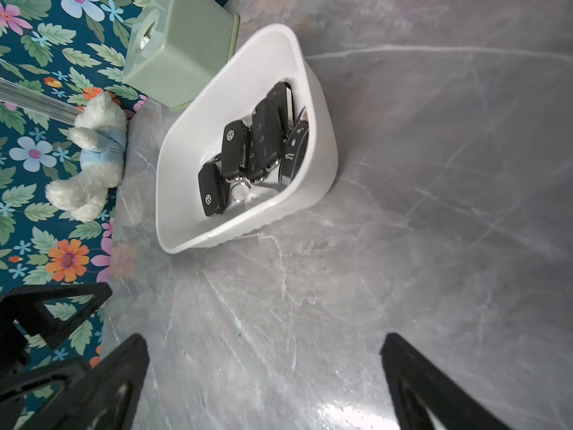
remaining stroke from the jaw tips to the white storage box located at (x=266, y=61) (cm): 21.9
distance from fingertips to the car key located at (x=236, y=133) (cm): 23.1
shift to point the gripper at the white storage box (cm; positive means right and up): +0.8, +10.4
